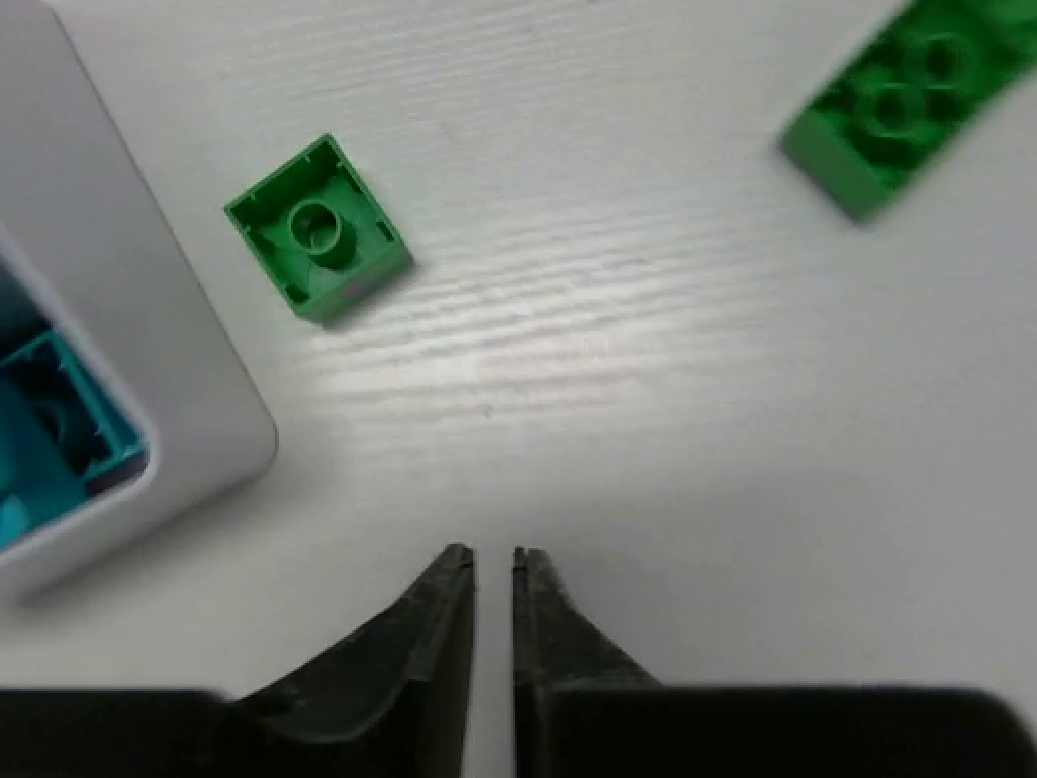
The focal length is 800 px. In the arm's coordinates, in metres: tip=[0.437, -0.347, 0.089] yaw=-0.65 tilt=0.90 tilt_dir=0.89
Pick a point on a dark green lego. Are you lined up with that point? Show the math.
Dark green lego: pixel (324, 241)
Spot straight below the gripper: (496, 541)
Error right in the image ≈ -0.043 m
Error up in the image ≈ 0.077 m
Image right, in the arm's axes = (cos(yaw), sin(yaw)) = (cos(-0.65), sin(-0.65)) = (0.796, -0.605)
Image up, in the arm's axes = (-sin(yaw), cos(yaw)) = (0.605, 0.796)
Move = error right · image right + error up · image up = -0.043 · (0.796, -0.605) + 0.077 · (0.605, 0.796) = (0.012, 0.087) m
Target = tip + move = (0.437, -0.347) + (0.012, 0.087) = (0.449, -0.260) m
Length of the move = √(0.012² + 0.087²) = 0.088 m
Lined up (within 0.02 m)? 0.088 ≥ 0.02, so no
